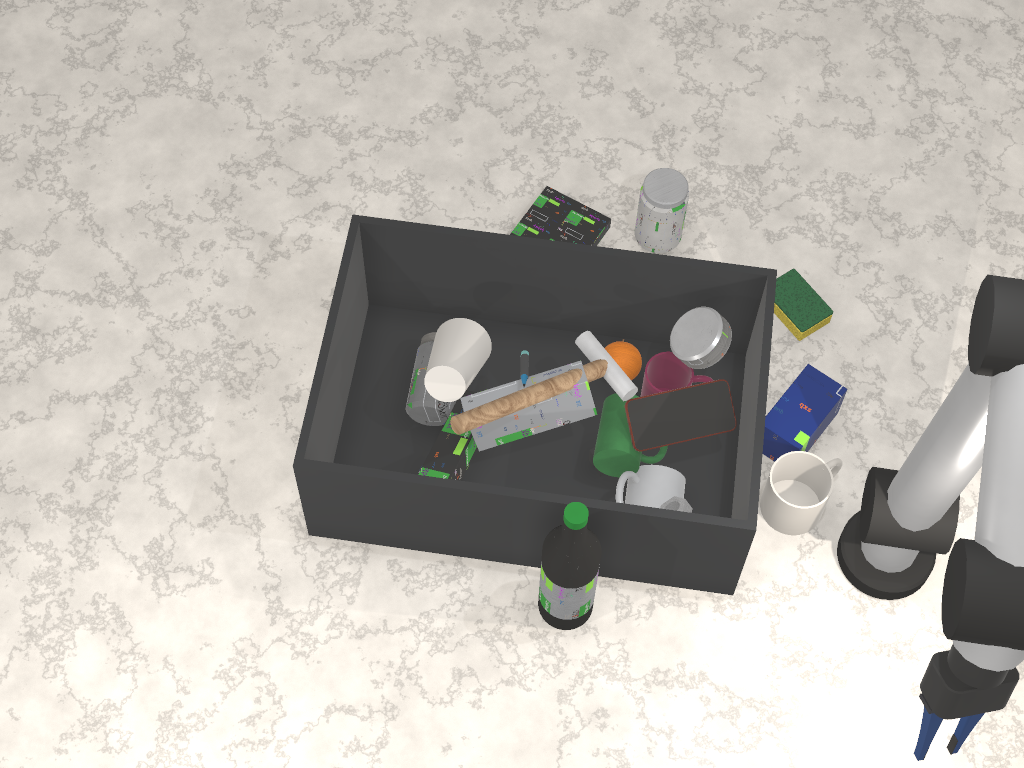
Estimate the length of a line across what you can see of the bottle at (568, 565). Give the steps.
Physical span ≈ 7.4 cm
Endpoints: (541, 563), (598, 568)
Apparent span = √((598 - 541)² + (568 - 563)²) = 57 px
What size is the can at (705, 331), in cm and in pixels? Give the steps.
Physical span ≈ 8.3 cm
Endpoints: (679, 359), (721, 316)
Apparent span = √((721 - 679)² + (359 - 316)²) = 60 px
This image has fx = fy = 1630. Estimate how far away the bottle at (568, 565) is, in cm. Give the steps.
Depth = focal length · physical span / apparent span = 1630 · 7.4 / 57 = 211.6 cm
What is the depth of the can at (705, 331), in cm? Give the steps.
Depth = focal length · physical span / apparent span = 1630 · 8.3 / 60 = 225.5 cm
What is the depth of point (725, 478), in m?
2.343
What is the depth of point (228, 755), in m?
2.138
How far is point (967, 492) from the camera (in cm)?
234.2
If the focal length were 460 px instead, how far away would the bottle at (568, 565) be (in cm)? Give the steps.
Depth = focal length · physical span / apparent span = 460 · 7.4 / 57 = 59.7 cm
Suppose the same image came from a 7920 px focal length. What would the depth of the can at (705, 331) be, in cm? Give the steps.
Depth = focal length · physical span / apparent span = 7920 · 8.3 / 60 = 1095.6 cm
